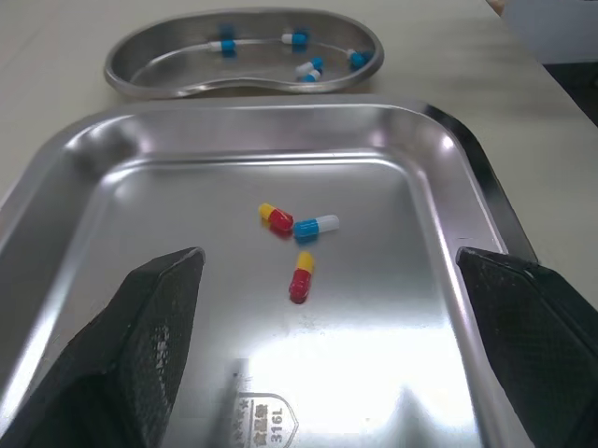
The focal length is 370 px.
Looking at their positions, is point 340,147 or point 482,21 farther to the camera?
point 482,21

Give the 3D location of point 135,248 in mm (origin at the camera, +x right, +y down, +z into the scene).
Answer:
(-80, 12, 176)

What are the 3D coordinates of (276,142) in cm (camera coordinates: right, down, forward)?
(-1.5, -4.7, 21.2)

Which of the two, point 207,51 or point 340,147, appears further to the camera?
point 207,51

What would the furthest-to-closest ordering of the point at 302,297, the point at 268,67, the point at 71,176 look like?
1. the point at 268,67
2. the point at 71,176
3. the point at 302,297

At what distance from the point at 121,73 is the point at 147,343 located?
243mm

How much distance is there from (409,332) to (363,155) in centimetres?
10.4

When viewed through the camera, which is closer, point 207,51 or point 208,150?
point 208,150

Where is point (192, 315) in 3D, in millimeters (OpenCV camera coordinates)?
(-28, 23, 92)

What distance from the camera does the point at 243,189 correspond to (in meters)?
0.200

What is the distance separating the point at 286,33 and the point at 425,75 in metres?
0.115

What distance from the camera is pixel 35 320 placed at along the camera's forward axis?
146 millimetres

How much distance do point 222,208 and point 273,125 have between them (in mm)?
54

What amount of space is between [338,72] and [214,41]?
0.374 feet

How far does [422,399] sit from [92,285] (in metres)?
0.144

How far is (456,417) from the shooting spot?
121 millimetres

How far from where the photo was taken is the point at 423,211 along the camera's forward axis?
18.4 cm

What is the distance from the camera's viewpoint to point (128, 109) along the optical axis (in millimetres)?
201

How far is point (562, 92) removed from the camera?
25.2 centimetres

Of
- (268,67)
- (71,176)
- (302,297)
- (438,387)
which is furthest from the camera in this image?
(268,67)

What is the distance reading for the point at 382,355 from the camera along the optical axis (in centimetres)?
13.7

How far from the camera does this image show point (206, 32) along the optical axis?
0.972 feet

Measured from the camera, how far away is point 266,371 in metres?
0.135
